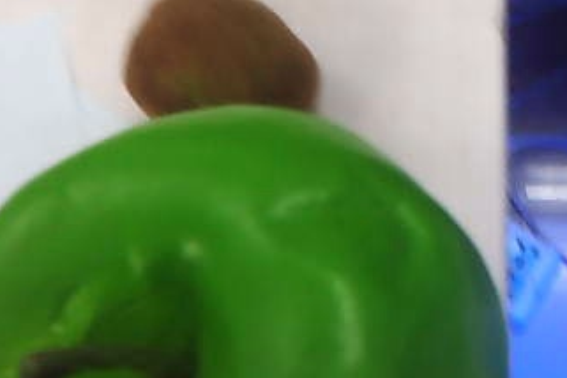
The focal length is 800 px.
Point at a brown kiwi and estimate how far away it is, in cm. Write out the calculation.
Location: (221, 52)
Edge pixels: (126, 51), (305, 45)
Apparent size = √((305 − 126)² + (51 − 45)²) = 179 px
True size ≈ 6.1 cm
Depth = focal length × true size / apparent size = 800 × 6.1 / 179 = 27.3 cm
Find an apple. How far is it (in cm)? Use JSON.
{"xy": [221, 313], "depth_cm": 8.6}
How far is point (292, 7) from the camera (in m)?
0.32
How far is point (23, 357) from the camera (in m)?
0.08
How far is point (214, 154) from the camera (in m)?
0.10
